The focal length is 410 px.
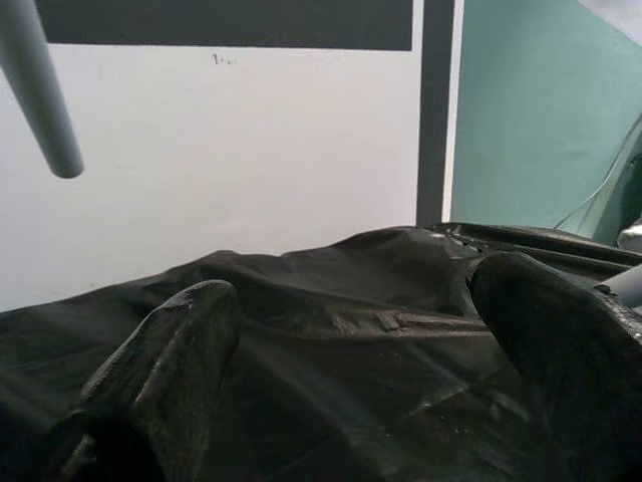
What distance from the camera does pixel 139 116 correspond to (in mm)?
473

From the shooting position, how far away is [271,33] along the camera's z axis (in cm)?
51.2

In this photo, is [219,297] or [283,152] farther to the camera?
[283,152]

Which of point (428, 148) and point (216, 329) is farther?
point (428, 148)

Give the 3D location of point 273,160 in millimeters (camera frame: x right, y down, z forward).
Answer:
(-74, -113, 562)

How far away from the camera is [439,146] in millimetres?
686

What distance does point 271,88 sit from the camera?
53.1 cm

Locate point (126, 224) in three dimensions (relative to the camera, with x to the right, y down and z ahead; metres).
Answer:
(-0.249, -0.022, 0.504)

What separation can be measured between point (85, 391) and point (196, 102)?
1.609 ft

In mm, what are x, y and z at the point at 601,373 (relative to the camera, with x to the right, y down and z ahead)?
(44, 21, 65)

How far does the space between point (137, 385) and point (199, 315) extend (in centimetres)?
1.9

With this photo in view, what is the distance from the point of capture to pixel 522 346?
3.36 inches

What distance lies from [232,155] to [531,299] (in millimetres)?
499

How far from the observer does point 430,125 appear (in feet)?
2.19

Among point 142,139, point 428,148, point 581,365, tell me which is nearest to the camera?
point 581,365

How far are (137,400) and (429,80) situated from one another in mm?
667

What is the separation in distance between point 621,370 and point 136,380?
0.242 ft

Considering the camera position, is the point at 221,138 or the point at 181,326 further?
the point at 221,138

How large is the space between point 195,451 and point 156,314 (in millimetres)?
26

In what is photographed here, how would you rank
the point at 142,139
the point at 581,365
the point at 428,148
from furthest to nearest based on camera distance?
the point at 428,148
the point at 142,139
the point at 581,365

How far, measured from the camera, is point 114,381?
0.06m

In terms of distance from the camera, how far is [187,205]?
1.740ft

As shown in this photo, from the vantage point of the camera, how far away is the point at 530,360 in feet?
0.27
